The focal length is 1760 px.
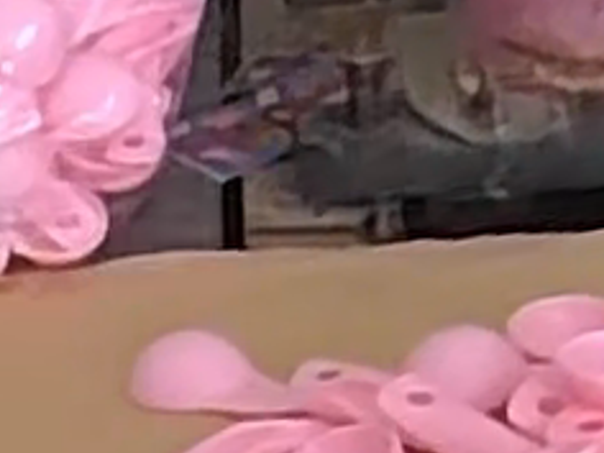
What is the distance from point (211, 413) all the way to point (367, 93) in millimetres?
171

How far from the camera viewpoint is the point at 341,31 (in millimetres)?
798

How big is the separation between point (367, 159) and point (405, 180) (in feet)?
0.052

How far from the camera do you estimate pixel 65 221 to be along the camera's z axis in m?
0.593

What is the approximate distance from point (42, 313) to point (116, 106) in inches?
3.27

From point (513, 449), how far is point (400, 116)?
0.682ft

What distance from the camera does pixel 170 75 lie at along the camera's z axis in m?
0.639

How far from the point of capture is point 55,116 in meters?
0.598

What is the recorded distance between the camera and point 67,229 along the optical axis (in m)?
0.593

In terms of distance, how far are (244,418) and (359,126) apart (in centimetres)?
16.8

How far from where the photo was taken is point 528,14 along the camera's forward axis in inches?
26.50

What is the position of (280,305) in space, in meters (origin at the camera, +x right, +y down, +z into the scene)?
(-0.007, 0.025, 0.558)

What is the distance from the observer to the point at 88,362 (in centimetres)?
53.6

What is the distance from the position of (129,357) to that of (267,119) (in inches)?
7.23

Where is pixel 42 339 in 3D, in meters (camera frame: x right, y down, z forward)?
(-0.081, 0.035, 0.547)

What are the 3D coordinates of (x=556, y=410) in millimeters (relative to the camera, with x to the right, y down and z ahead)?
(64, 47, 447)

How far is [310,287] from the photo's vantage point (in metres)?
0.566

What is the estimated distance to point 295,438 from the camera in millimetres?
471
